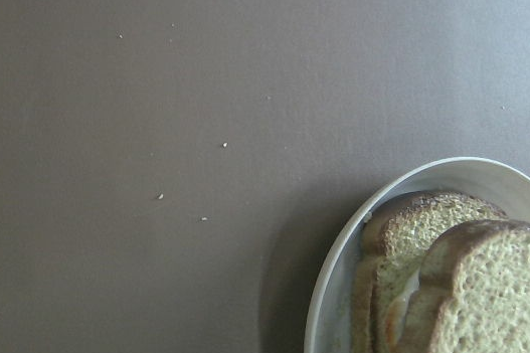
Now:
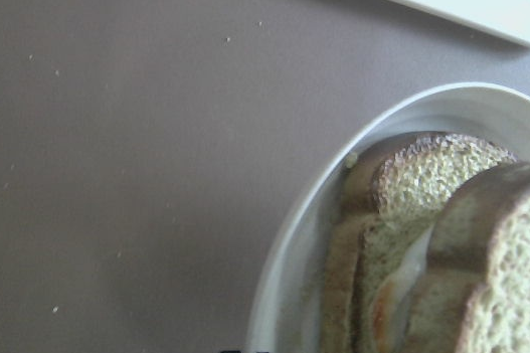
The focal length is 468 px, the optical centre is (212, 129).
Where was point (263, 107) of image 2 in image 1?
[355, 14]
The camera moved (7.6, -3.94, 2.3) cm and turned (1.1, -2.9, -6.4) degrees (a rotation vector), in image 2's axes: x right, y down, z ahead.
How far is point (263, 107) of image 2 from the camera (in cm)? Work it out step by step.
Match in image 1: (355, 14)
Lens distortion: small
Corrected for the turn = (355, 14) rotated by (-1.1, 2.9, 6.4) degrees = (392, 40)
Shift in x = 392 - 263 = 129 px
Pixels from centre = 392 - 212 = 180 px
Depth = (focal length * move right - pixels from centre * move ahead) / shift = (468 * 7.6 - 180 * 2.3) / 129 = (3556.8 - 414) / 129 = 3142.8 / 129 = 24.4 cm
